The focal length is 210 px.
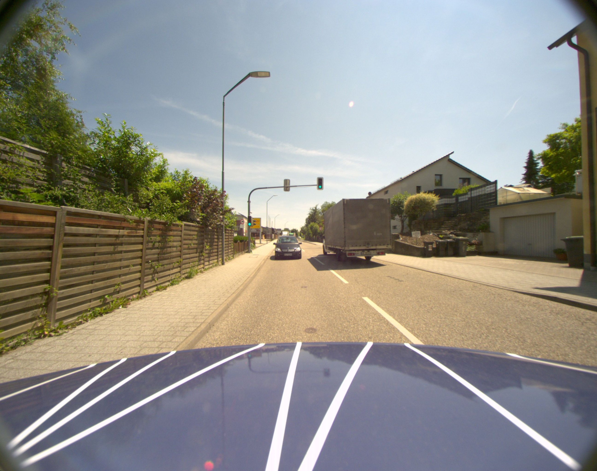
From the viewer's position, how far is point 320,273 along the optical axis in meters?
9.20

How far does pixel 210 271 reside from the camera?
9.00 metres

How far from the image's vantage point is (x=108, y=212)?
4.41m

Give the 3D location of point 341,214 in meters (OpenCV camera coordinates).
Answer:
(2.04, -1.12, 10.12)

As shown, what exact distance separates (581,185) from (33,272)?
1339 cm

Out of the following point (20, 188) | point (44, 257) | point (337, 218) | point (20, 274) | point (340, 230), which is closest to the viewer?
point (20, 274)

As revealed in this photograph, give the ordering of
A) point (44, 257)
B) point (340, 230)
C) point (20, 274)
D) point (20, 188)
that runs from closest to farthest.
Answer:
1. point (20, 274)
2. point (44, 257)
3. point (20, 188)
4. point (340, 230)

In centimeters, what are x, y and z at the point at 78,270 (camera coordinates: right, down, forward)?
(-353, 52, 335)

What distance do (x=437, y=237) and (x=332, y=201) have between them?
60.8m

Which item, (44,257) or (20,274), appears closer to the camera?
(20,274)

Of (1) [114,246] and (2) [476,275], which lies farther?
(2) [476,275]

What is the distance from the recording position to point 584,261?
680cm

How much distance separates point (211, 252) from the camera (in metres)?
9.23

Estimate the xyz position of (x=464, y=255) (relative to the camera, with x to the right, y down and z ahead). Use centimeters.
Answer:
(914, 98, 1162)

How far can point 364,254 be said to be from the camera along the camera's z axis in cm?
1082

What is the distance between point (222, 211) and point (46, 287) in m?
7.35

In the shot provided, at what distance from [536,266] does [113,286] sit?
549 inches

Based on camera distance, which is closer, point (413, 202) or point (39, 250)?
point (39, 250)

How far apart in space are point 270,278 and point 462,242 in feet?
35.0

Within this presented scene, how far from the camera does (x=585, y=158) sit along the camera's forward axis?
6.76 m

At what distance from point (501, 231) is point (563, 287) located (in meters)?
8.32

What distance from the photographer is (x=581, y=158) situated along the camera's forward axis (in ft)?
22.4

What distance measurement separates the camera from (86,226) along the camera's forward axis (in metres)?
3.42
